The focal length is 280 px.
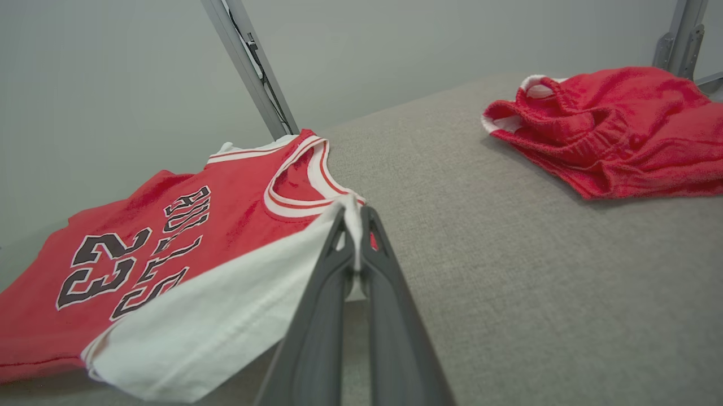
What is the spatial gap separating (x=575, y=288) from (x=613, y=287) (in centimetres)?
1.8

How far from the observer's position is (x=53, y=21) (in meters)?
0.523

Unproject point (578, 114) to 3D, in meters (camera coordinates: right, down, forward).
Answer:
(0.143, -0.055, 0.177)

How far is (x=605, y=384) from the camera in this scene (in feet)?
0.357

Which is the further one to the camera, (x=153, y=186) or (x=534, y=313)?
(x=153, y=186)

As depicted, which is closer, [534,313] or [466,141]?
[534,313]

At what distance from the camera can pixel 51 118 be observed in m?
0.627

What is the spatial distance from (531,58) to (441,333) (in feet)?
2.475

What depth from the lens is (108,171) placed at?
0.722 metres

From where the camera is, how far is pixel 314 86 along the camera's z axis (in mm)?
664

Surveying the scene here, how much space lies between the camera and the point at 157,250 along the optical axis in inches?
10.08

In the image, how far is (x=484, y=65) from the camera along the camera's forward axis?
660mm

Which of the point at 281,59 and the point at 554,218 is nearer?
the point at 554,218

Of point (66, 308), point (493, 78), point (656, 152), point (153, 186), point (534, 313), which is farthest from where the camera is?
point (493, 78)

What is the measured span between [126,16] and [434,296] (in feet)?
2.513

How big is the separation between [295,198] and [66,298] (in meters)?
0.222

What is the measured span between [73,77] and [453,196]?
33.04 inches

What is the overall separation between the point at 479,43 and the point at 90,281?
782 millimetres

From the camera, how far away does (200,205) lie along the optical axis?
0.968ft

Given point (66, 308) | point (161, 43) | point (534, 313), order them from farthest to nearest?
1. point (161, 43)
2. point (66, 308)
3. point (534, 313)

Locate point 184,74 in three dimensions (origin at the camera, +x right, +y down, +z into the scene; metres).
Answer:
(-0.388, -0.277, 0.611)

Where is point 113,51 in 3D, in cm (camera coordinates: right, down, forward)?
(-52.2, -31.2, 56.9)

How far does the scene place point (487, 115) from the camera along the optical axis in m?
0.242
